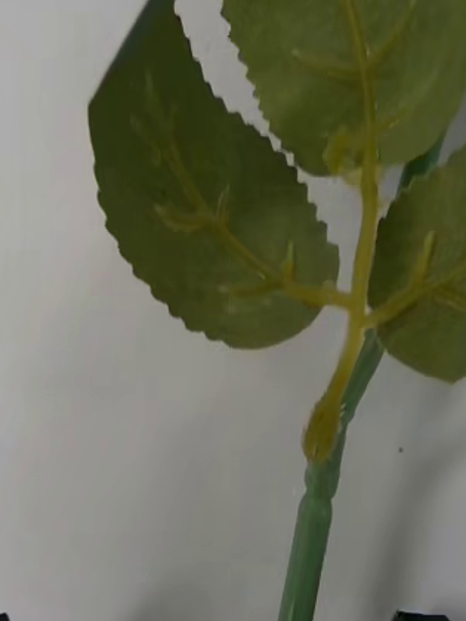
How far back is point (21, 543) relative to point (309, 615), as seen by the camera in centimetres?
2.3 centimeters.
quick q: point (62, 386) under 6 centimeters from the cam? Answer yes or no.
No.
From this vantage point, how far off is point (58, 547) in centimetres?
13.1 centimeters.
